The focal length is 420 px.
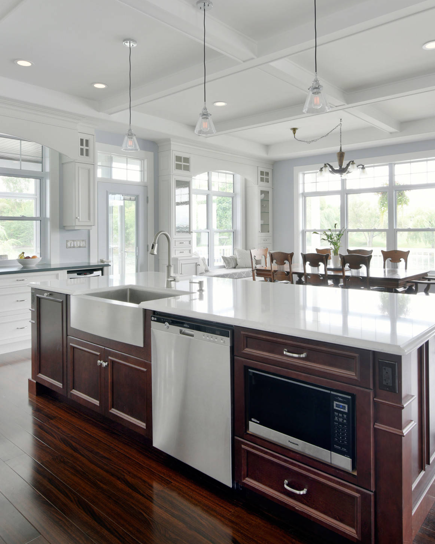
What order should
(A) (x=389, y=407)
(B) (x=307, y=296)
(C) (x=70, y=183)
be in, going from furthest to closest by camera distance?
(C) (x=70, y=183), (B) (x=307, y=296), (A) (x=389, y=407)

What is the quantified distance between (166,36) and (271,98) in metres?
2.07

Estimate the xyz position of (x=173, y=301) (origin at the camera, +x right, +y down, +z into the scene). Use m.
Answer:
(-0.24, 0.17, 2.36)

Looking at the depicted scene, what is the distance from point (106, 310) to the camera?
2.60 meters

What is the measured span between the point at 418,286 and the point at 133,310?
19.0ft

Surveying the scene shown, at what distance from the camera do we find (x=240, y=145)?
7.65 m

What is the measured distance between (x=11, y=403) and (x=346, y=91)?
190 inches

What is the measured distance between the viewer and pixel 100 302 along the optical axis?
8.68 ft

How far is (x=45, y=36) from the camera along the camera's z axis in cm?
376

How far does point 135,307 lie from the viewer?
7.93 feet

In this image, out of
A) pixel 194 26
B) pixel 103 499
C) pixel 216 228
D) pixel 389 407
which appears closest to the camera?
pixel 389 407

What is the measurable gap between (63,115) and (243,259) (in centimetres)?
415

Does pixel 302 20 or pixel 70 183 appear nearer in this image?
pixel 302 20

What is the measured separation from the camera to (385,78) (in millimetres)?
4707

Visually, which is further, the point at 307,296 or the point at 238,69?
the point at 238,69

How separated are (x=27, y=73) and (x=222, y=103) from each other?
7.55ft

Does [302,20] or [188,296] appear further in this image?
[302,20]

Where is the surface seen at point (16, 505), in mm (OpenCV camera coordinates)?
(-931, 1082, 1968)

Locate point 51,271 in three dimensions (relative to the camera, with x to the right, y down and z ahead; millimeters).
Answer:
(-1946, -1, 5034)

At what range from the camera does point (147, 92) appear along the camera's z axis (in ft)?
15.8

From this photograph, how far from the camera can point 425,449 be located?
175cm

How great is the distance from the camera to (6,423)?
2866 millimetres

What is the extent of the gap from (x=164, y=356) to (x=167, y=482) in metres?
0.64
